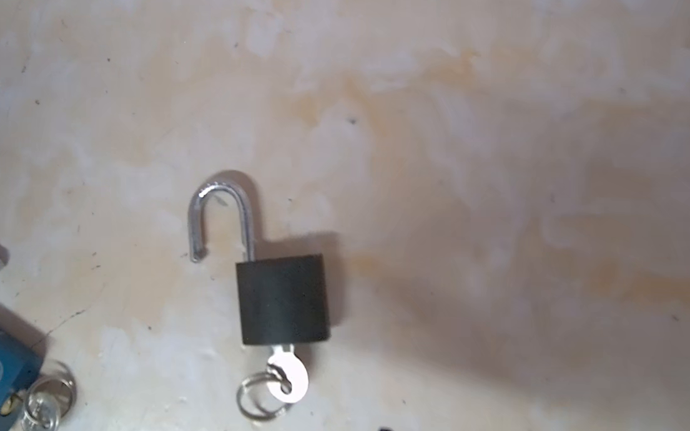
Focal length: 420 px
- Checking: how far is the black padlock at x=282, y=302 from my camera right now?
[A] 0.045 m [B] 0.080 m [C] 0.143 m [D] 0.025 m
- C
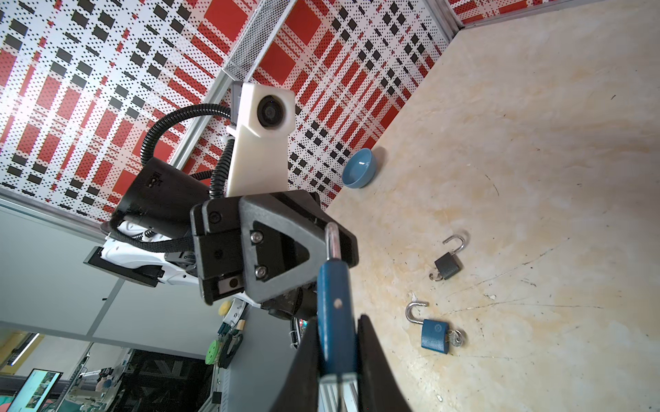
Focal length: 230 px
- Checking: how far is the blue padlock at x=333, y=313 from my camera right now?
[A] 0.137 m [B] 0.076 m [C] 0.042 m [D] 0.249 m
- B
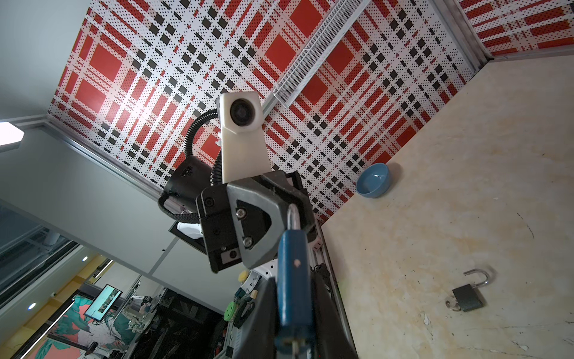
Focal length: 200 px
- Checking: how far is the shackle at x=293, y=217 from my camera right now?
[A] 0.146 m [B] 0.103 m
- B
